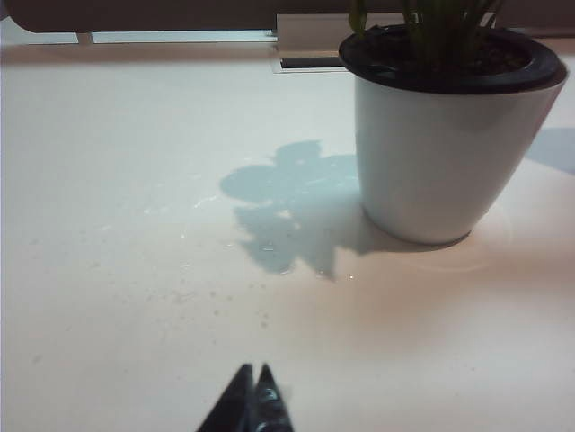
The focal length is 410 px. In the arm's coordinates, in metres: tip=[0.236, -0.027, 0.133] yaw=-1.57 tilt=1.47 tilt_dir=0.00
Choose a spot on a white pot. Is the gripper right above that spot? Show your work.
White pot: at (445, 148)
Spot straight below the gripper: below the picture
Error right in the picture ≈ 0.095 m
Error up in the picture ≈ 0.165 m
Picture right, in the arm's axes = (cos(yaw), sin(yaw)) = (cos(-1.57), sin(-1.57)) = (0.001, -1.000)
Picture up, in the arm's axes = (-sin(yaw), cos(yaw)) = (1.000, 0.001)
Move = error right · picture right + error up · picture up = 0.095 · (0.001, -1.000) + 0.165 · (1.000, 0.001) = (0.165, -0.095) m
Goal = tip + move = (0.236, -0.027) + (0.165, -0.095) = (0.401, -0.122) m
Distance to move = √(0.165² + (-0.095)²) = 0.190 m
Lined up (within 0.02 m)? 0.190 ≥ 0.02, so no
